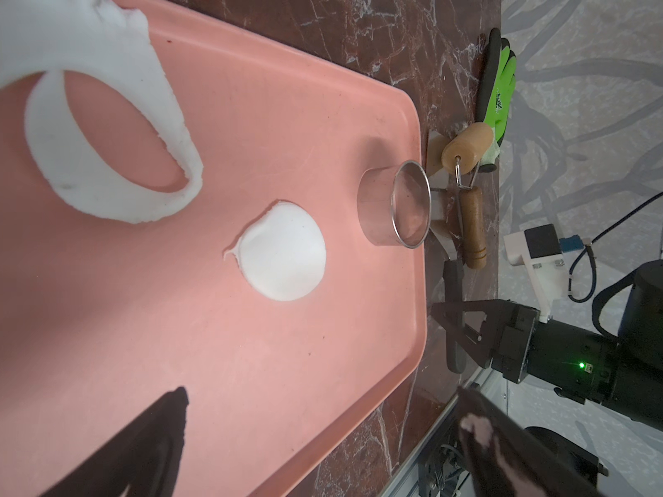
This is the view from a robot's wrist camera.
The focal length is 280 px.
The distance from the camera to the point at (x=473, y=31) is 42.3 centimeters.
The distance from the camera to the point at (x=316, y=457) is 20.8 centimeters.
The distance from the camera to the point at (x=78, y=257) is 11.2 centimeters.
The distance from the camera to the point at (x=371, y=48) is 25.1 centimeters.
The distance from the camera to the point at (x=517, y=464) is 6.9 centimeters.
The distance from the camera to the point at (x=213, y=313) is 15.5 centimeters.
The estimated depth of the point at (x=107, y=64) from the camera is 11.1 centimeters.
